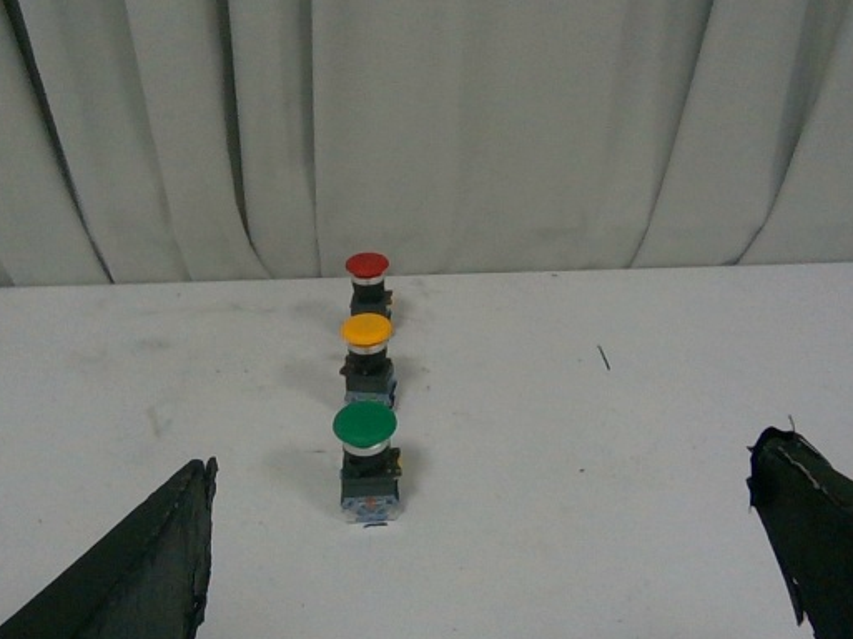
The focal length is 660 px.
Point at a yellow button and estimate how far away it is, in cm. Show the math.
Position in the image: (363, 330)
Endpoints: (341, 330), (391, 330)
Size in the image = 391 − 341 = 50 px
Actual size ≈ 3.6 cm
Distance from the camera = focal length × actual size ÷ size in the image = 660 × 3.6 ÷ 50 = 47.5 cm
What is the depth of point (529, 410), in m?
0.517
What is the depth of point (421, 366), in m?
0.569
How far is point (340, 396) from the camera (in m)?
0.538
